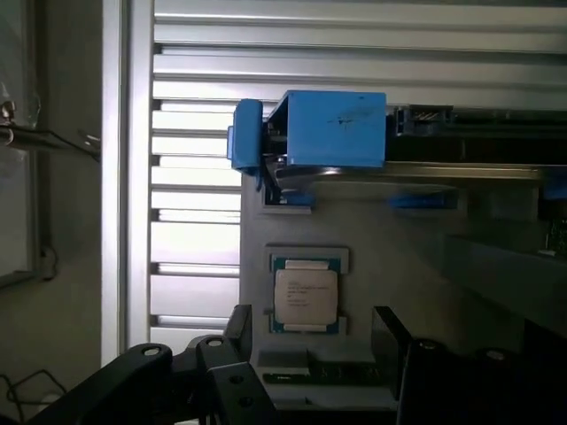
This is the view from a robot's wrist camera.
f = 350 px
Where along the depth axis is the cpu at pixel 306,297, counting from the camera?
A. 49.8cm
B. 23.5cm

B.

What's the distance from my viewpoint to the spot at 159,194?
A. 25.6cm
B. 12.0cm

A.

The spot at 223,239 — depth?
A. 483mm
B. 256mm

B.

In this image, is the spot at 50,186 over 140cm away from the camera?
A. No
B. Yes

A.

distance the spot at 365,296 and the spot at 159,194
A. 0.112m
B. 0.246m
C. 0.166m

C.

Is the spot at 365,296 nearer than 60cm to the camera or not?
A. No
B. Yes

B.

